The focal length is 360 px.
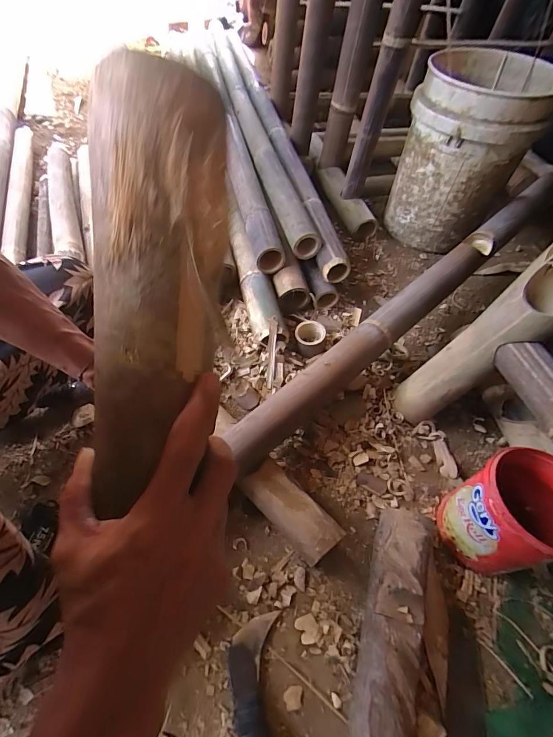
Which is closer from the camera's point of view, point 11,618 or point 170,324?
point 170,324

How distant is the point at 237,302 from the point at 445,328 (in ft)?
1.593

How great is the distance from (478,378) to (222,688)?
0.560 m

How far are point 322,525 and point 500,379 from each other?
0.458 metres

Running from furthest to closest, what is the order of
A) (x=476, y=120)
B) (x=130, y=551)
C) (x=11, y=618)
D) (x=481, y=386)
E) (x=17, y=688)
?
(x=476, y=120), (x=481, y=386), (x=17, y=688), (x=11, y=618), (x=130, y=551)

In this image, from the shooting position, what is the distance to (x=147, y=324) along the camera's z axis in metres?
0.173

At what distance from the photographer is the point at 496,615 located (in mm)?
506

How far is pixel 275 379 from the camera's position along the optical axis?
0.674 metres

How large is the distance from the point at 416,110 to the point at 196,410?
1.007 metres

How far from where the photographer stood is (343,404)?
666mm

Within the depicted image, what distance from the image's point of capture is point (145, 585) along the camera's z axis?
0.535ft

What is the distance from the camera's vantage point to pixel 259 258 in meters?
0.784

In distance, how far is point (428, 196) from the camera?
0.950 metres

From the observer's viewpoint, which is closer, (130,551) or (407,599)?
(130,551)

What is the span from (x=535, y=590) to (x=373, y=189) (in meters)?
1.082

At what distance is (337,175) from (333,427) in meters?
0.829

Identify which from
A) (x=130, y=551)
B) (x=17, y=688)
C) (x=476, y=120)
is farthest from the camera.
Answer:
(x=476, y=120)

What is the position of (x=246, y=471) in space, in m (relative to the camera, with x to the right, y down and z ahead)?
(-0.048, 0.160, 0.539)

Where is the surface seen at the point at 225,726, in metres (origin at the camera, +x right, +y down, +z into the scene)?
(-0.062, 0.425, 0.397)

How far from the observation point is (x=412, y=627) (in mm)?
442

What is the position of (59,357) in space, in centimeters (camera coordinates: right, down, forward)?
(-21.5, -1.0, 33.9)

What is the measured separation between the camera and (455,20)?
128.9cm

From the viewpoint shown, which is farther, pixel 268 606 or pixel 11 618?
pixel 268 606
